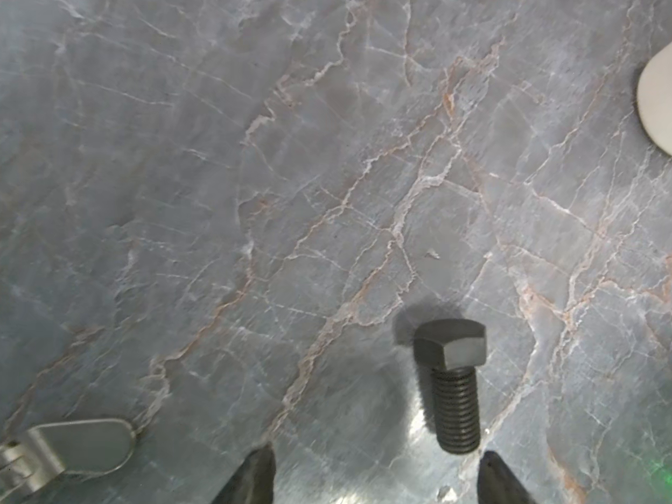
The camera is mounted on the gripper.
Input: At what distance from the camera does pixel (639, 14) appear?
A. 15.3cm B. 22.2cm
Output: A. 15.3cm
Input: The black screw at pixel (454, 383) — depth?
A. 18.7cm B. 11.5cm
Output: B. 11.5cm
Input: How far is pixel (355, 285) from me, looking through this camera?
A. 13.4cm B. 64.8cm C. 38.3cm D. 22.7cm
Output: A. 13.4cm
Input: I want to know how far pixel (585, 202) is from the camera.
A. 27.0cm B. 14.2cm
Output: B. 14.2cm
Input: what is distance of pixel (362, 113) to the camera
A. 14.1cm B. 7.3cm
Output: A. 14.1cm
Input: How far away from the viewer does pixel (335, 331) sit?
A. 13.2cm B. 22.5cm C. 7.8cm
Output: A. 13.2cm
